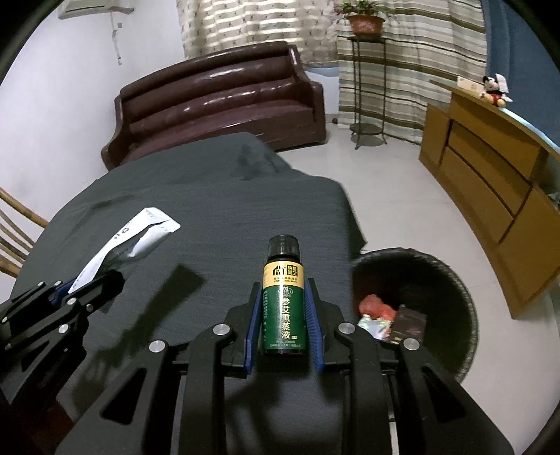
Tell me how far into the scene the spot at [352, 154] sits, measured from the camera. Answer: About 1482 mm.
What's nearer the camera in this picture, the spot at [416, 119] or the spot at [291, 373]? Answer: The spot at [291, 373].
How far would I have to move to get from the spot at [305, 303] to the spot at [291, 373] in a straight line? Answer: About 54 mm.
